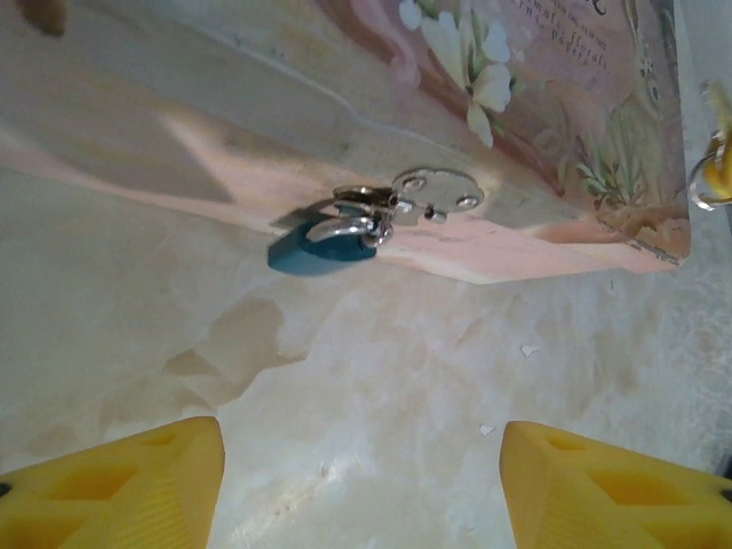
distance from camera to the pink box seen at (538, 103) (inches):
4
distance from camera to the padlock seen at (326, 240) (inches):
5
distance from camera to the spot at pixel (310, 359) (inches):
6
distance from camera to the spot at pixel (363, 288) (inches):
7
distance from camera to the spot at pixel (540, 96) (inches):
4
